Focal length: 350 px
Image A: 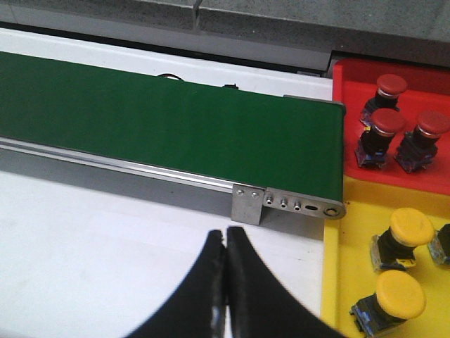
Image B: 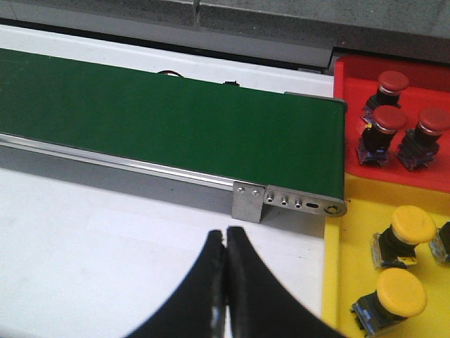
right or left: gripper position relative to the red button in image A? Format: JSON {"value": "left"}
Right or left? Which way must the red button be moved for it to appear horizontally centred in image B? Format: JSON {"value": "left"}
